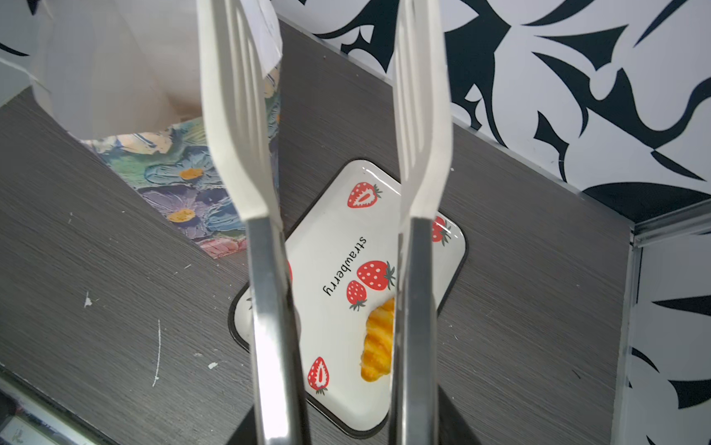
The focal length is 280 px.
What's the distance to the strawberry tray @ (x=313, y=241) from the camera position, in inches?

About 18.1 inches.

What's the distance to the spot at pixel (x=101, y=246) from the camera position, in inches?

About 16.2 inches.

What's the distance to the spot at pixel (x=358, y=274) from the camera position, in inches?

About 17.8 inches.

